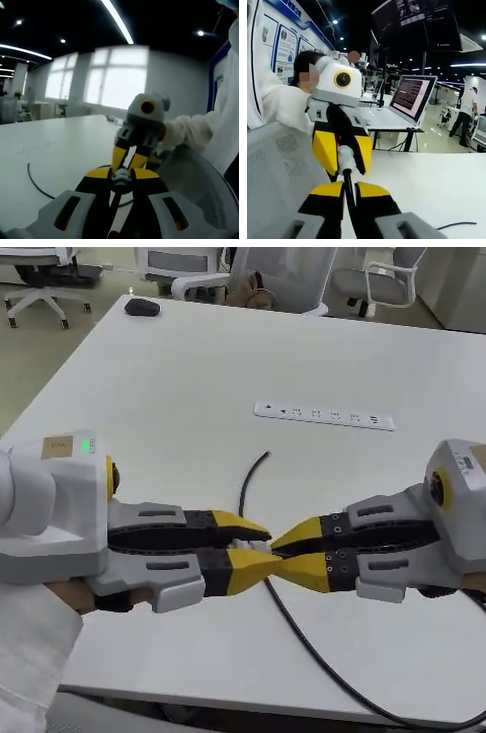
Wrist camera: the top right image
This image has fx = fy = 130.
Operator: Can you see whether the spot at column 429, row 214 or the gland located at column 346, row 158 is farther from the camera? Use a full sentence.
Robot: Checking the spot at column 429, row 214 against the gland located at column 346, row 158, the farther from the camera turns out to be the spot at column 429, row 214.
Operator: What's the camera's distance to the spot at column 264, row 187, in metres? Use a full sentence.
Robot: In this image, the depth of the spot at column 264, row 187 is roughly 0.153 metres.
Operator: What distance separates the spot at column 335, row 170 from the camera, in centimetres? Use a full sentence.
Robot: The distance between the lens and the spot at column 335, row 170 is 12.4 centimetres.
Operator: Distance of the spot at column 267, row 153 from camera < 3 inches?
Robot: no
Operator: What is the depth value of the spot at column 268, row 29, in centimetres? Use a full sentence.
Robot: From where the picture was taken, the spot at column 268, row 29 is about 114.6 centimetres away.
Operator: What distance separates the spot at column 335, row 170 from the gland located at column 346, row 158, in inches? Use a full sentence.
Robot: As the crow flies, the spot at column 335, row 170 to the gland located at column 346, row 158 is 0.8 inches.
